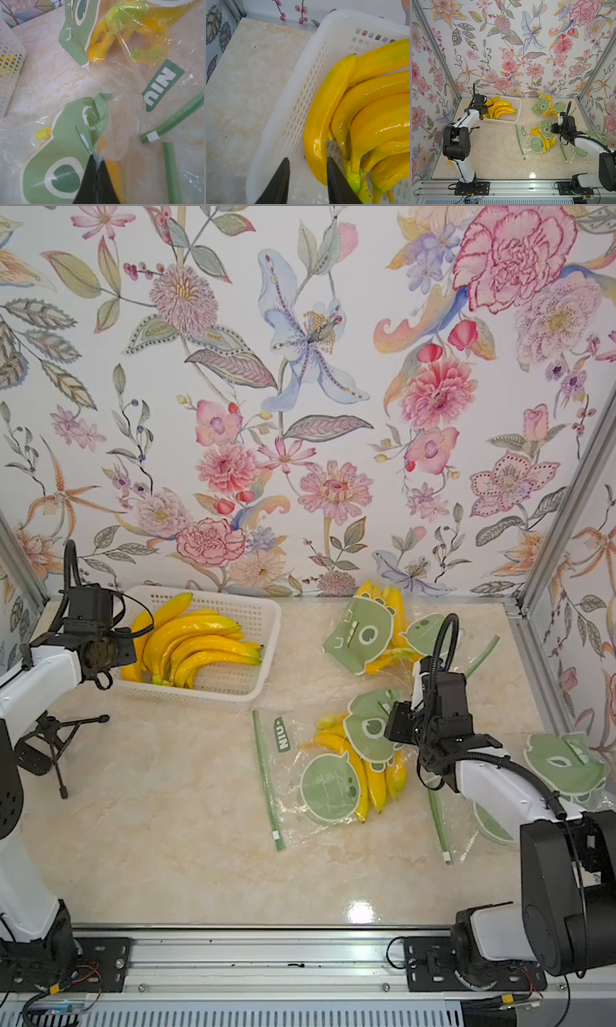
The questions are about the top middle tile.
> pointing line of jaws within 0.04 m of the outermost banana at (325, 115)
yes
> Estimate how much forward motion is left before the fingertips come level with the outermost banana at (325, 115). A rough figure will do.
7 cm
